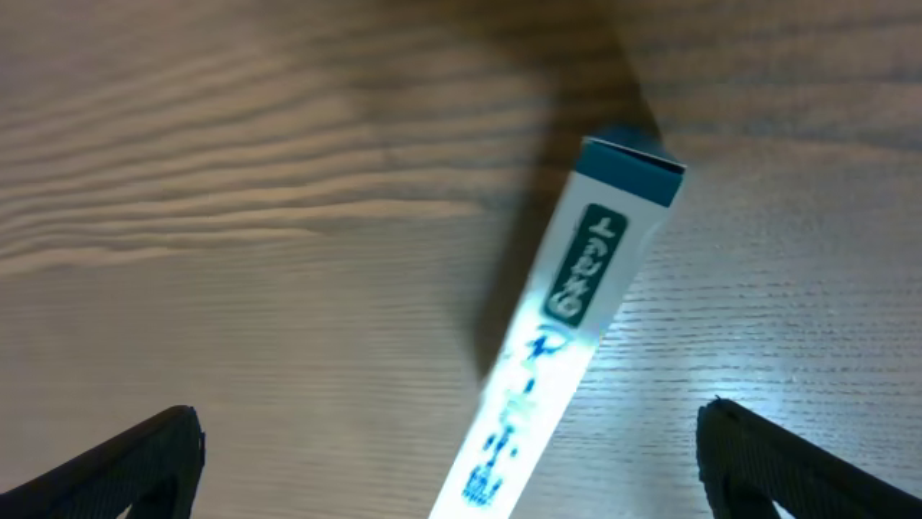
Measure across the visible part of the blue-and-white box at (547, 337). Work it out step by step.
Actual size ≈ 2.0 cm
Edges: (512, 323), (593, 357)
Apparent size = √((593 - 512)² + (357 - 323)²) = 88 px
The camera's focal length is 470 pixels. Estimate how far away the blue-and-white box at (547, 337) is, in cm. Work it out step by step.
Distance = focal length × actual size / apparent size = 470 × 2.0 / 88 = 10.7 cm
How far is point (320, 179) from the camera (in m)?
0.20
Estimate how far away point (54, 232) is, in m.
0.25
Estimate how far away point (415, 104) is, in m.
0.18
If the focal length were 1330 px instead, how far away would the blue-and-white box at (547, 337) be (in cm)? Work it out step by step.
Distance = focal length × actual size / apparent size = 1330 × 2.0 / 88 = 30.2 cm
